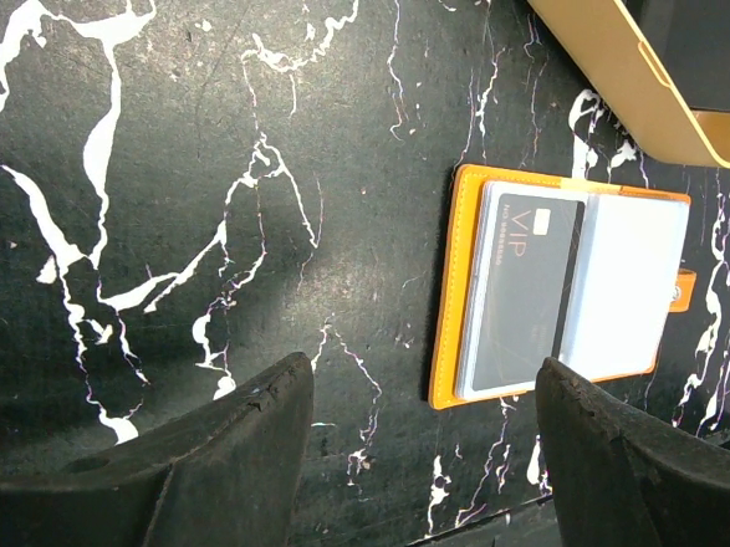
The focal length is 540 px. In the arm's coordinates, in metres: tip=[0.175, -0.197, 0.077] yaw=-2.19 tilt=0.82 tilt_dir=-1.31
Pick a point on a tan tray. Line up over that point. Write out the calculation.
Tan tray: pixel (690, 137)
Where the gripper would land: (327, 312)
Error right in the picture: about 0.146 m
Error up in the picture: about 0.064 m
Picture right, in the arm's axes = (cos(yaw), sin(yaw)) = (cos(-2.19), sin(-2.19)) = (-0.580, -0.814)
Picture up, in the arm's axes = (-sin(yaw), cos(yaw)) = (0.814, -0.580)
Move = error right * picture right + error up * picture up = 0.146 * (-0.580, -0.814) + 0.064 * (0.814, -0.580) = (-0.033, -0.156) m
New position = tip + move = (0.175, -0.197) + (-0.033, -0.156) = (0.142, -0.353) m
Distance to move = sqrt((-0.033)^2 + (-0.156)^2) = 0.159 m
Lined up before the move (within 0.02 m)? 0.159 >= 0.02, so no
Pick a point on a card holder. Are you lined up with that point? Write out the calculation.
Card holder: pixel (613, 279)
Where the gripper would land: (327, 312)
Error right in the picture: about 0.144 m
Error up in the picture: about -0.003 m
Picture right, in the arm's axes = (cos(yaw), sin(yaw)) = (cos(-2.19), sin(-2.19)) = (-0.580, -0.814)
Picture up, in the arm's axes = (-sin(yaw), cos(yaw)) = (0.814, -0.580)
Move = error right * picture right + error up * picture up = 0.144 * (-0.580, -0.814) + (-0.003) * (0.814, -0.580) = (-0.086, -0.115) m
New position = tip + move = (0.175, -0.197) + (-0.086, -0.115) = (0.089, -0.312) m
Distance to move = sqrt((-0.086)^2 + (-0.115)^2) = 0.144 m
Lined up (within 0.02 m)? 0.144 >= 0.02, so no
